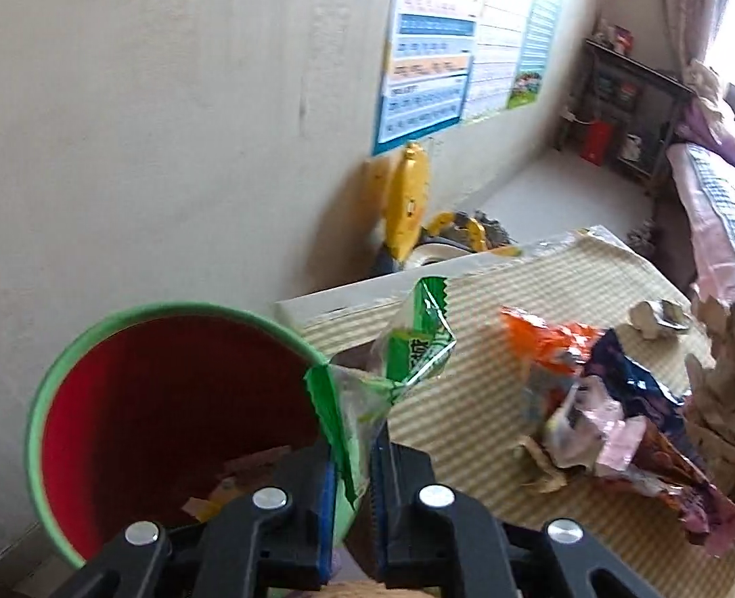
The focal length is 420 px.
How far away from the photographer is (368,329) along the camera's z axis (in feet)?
1.22

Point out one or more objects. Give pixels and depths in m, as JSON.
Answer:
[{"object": "small crumpled scrap", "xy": [657, 316], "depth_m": 0.396}, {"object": "table", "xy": [501, 450], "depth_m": 0.297}, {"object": "bin", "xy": [88, 360], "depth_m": 0.279}, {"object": "green wrapper", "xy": [413, 347], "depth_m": 0.124}]

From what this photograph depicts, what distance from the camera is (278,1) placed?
0.41 m

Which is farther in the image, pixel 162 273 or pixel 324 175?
pixel 324 175

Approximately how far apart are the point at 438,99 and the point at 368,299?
0.67 meters

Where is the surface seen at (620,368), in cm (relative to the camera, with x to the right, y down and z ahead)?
(22.8, 6.0, 32.2)

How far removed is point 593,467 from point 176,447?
0.40 meters

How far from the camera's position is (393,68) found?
2.225ft

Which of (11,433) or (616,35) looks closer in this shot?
(11,433)

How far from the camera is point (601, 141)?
2127 mm

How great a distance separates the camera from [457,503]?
0.08m

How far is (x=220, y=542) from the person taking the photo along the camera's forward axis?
0.207 ft

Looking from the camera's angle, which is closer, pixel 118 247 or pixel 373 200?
pixel 118 247

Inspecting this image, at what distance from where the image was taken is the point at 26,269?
324 millimetres

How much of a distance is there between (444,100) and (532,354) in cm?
77.0

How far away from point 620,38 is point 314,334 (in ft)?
9.20

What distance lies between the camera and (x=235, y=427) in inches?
15.88

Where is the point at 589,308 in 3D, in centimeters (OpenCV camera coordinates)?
(26.0, 0.9, 44.0)
